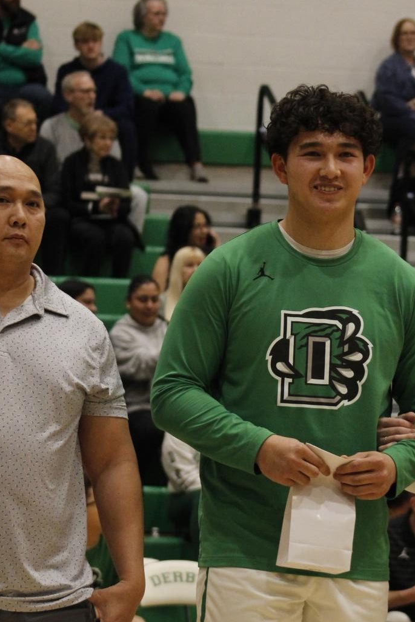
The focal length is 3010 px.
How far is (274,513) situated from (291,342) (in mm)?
324

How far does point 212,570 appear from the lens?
5.64m

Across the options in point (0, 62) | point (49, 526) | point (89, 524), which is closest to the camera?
point (49, 526)

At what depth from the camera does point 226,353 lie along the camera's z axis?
5840 mm

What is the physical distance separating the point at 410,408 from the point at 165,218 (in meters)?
13.4

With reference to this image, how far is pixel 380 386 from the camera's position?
5765 mm

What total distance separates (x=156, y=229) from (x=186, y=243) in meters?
1.90

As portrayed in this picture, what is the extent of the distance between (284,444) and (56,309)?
1.85 feet

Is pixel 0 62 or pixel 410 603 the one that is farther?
pixel 0 62

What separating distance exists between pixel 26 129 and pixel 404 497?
557 centimetres

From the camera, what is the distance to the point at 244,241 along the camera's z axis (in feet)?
19.4

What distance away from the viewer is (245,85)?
73.9 feet

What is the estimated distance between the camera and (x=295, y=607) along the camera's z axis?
5.63 meters

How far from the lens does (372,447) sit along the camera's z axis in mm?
5736

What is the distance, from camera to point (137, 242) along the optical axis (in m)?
18.1

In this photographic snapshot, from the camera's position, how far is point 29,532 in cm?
542

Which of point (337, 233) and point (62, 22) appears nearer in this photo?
point (337, 233)

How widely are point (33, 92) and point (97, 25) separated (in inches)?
47.3

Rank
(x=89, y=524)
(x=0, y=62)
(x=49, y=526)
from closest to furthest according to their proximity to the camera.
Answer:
(x=49, y=526) < (x=89, y=524) < (x=0, y=62)

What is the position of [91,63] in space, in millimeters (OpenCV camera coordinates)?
(-775, -1659, 20241)

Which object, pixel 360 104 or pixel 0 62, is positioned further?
pixel 0 62

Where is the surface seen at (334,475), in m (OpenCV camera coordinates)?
(0.23, 0.30, 5.55)

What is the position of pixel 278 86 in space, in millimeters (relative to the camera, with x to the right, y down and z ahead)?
(537, -1686, 22632)
